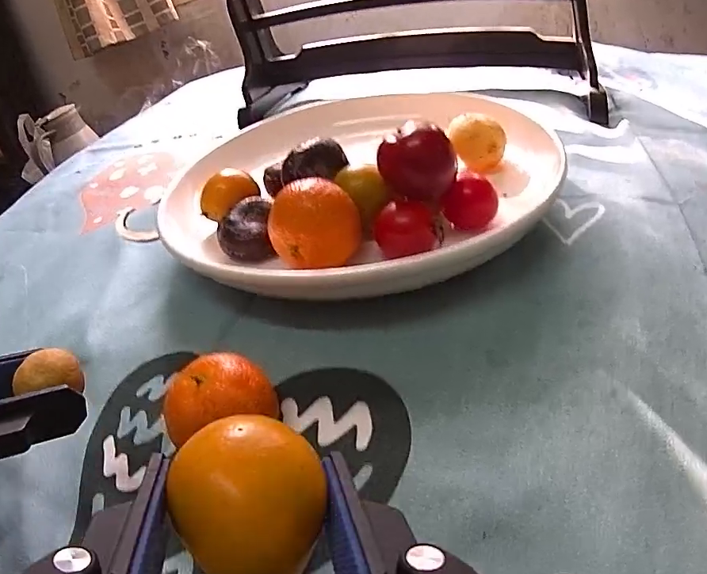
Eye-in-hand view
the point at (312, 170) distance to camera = 28.0 cm
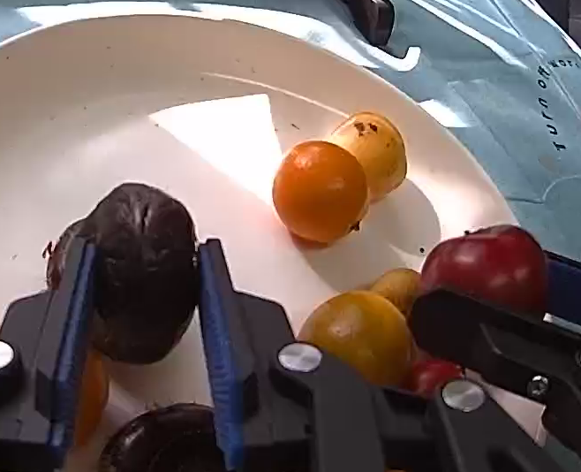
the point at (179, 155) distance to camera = 22.1 cm
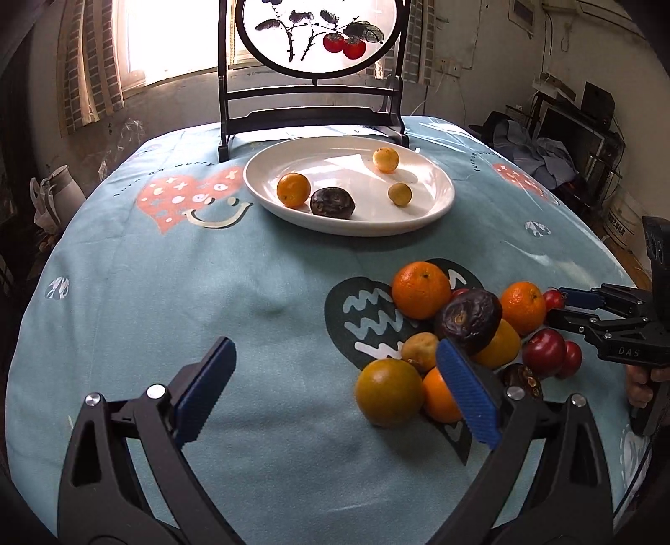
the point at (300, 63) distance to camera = 36.1 cm
